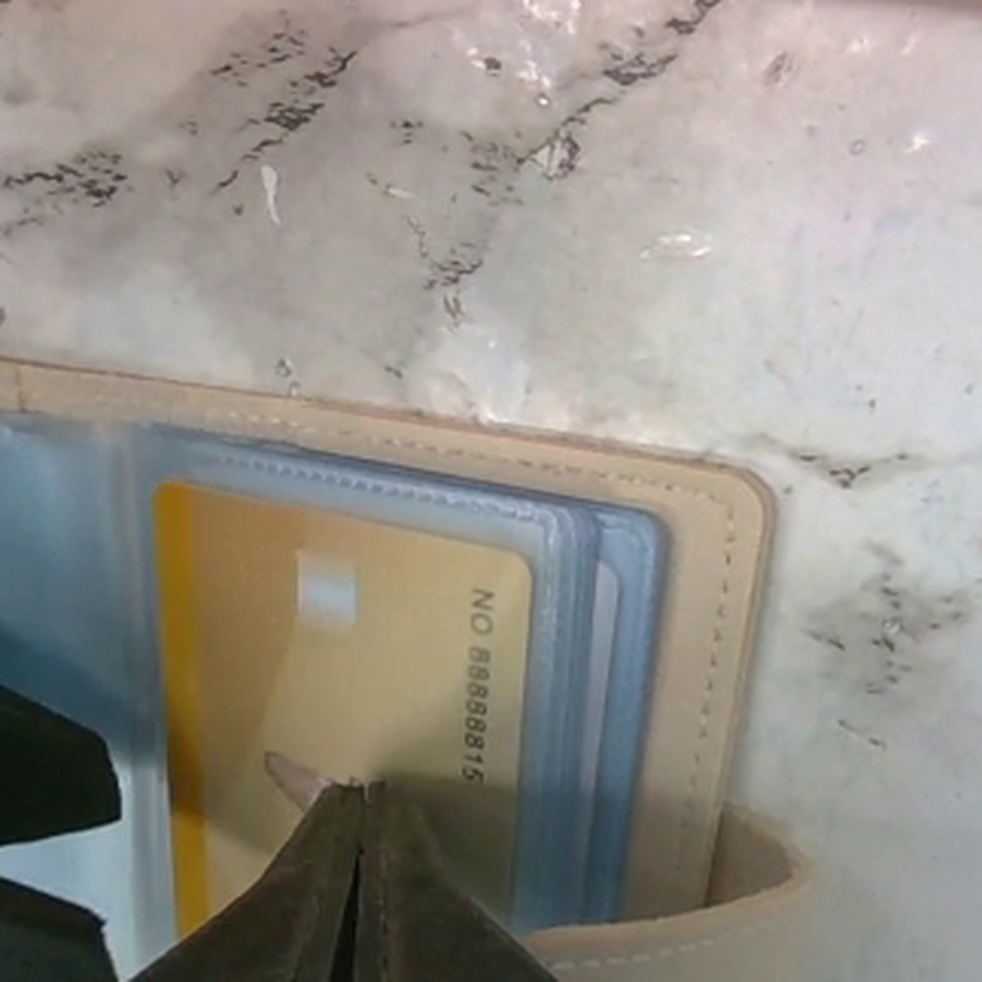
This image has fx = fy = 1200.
How far must the jaws travel forward to reach the level of the tan-yellow credit card at (x=354, y=655)?
Answer: 0.6in.
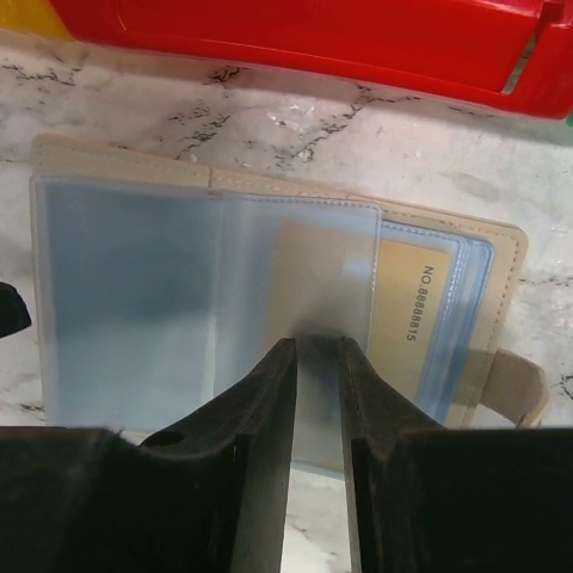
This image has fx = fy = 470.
How far must the jaws travel forward to reach the level of the card at (x=392, y=287)?
Answer: 0.6in.
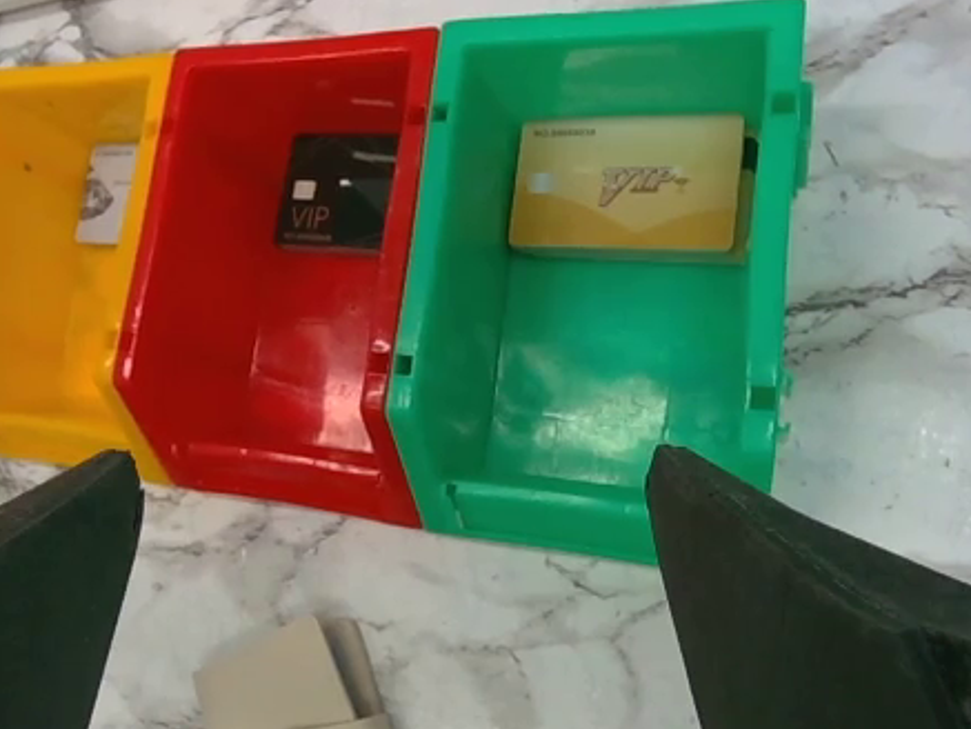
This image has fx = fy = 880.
How far must the jaws travel forward to reach the level of the tan-gold card?
[A] 28.7in
[B] 7.2in
[C] 57.2in
[D] 14.4in
Answer: [B] 7.2in
